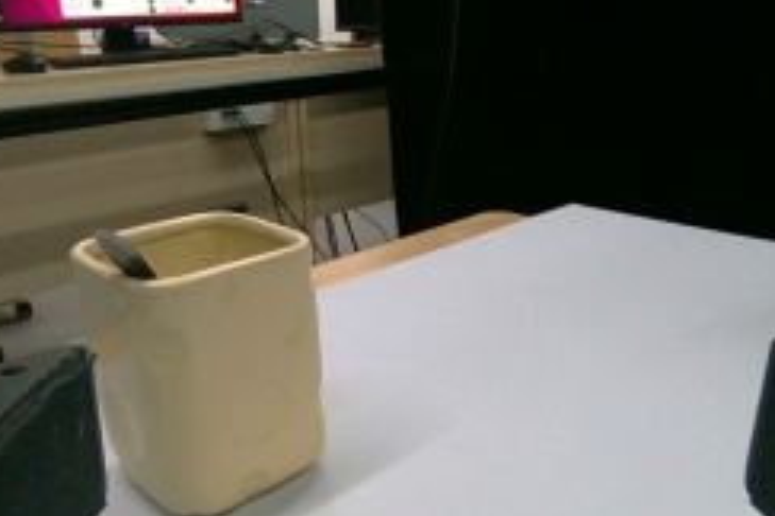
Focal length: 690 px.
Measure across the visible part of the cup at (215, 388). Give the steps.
True size: about 13.2 cm
Endpoints: (183, 216), (238, 504)
Apparent size = sqrt((238 - 183)^2 + (504 - 216)^2) = 293 px
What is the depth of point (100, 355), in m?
0.283
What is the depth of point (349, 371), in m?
0.409
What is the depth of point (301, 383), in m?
0.291
